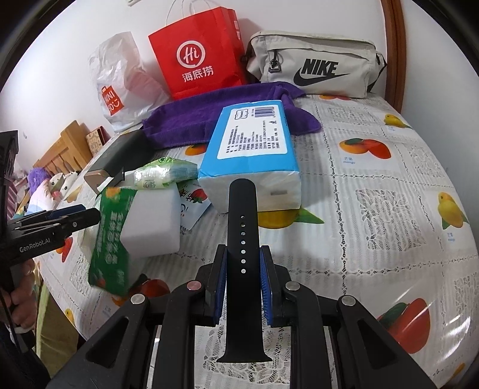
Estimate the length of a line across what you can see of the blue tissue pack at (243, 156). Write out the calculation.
True size ≈ 8.5 cm
Opposite edges: (202, 160), (294, 153)
Apparent size = √((294 − 202)² + (160 − 153)²) = 92 px
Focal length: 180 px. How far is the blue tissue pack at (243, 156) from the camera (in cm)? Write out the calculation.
Depth = focal length × true size / apparent size = 180 × 8.5 / 92 = 16.6 cm
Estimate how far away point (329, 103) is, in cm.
33.8
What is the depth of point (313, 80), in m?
0.348
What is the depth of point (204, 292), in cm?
7.5
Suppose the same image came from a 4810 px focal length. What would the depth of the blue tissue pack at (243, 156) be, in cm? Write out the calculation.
Depth = focal length × true size / apparent size = 4810 × 8.5 / 92 = 444.4 cm
